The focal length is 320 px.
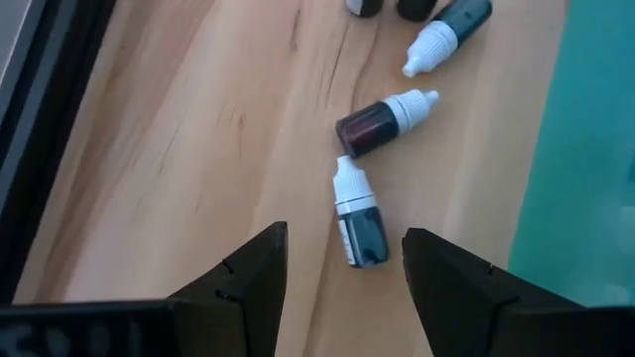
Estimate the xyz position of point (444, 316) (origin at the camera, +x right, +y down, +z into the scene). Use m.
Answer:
(0.030, 0.033, 0.078)

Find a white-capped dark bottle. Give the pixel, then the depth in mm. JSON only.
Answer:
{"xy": [359, 223], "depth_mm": 133}

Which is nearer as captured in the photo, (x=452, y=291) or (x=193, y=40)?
(x=452, y=291)

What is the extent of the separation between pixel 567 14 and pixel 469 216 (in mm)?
114

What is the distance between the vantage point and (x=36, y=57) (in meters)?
0.14

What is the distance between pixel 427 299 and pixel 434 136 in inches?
3.56

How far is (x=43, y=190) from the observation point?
14.8 cm

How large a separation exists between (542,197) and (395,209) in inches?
2.74

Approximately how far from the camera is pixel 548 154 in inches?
6.01

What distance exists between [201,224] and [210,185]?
19 millimetres

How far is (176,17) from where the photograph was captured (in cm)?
15.9

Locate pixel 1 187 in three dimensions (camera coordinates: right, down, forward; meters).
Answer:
(-0.134, 0.003, 0.133)

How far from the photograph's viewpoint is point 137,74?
0.16 metres

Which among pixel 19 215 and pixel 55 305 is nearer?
pixel 55 305

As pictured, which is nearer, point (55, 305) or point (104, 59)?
point (55, 305)

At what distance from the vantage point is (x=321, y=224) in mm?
151

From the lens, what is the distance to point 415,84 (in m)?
0.16

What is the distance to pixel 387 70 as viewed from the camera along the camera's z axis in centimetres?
15.7
